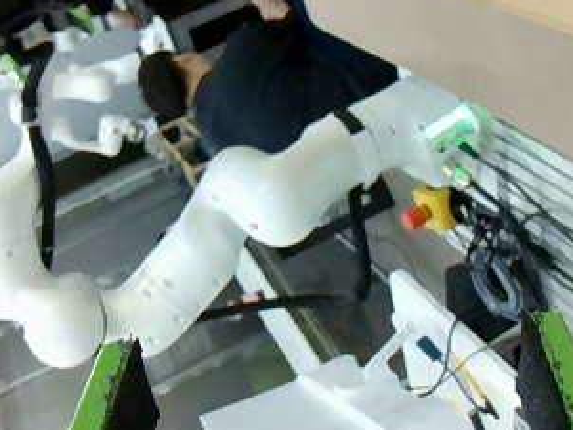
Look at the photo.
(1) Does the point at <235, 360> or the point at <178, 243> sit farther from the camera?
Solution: Comparing the point at <235, 360> with the point at <178, 243>, the object at greater depth is the point at <235, 360>.
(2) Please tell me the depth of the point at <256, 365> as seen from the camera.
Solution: In camera coordinates, the point at <256, 365> has a depth of 4008 mm.
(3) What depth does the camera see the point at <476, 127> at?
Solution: The distance between the lens and the point at <476, 127> is 1009 mm.
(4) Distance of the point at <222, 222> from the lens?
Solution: The depth of the point at <222, 222> is 971 mm.
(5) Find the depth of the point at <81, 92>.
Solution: The camera sees the point at <81, 92> at a depth of 2677 mm.
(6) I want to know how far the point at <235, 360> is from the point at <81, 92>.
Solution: Between the point at <235, 360> and the point at <81, 92>, the distance is 1992 mm.
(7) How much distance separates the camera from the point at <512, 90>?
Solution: The distance from the camera to the point at <512, 90> is 674 mm.
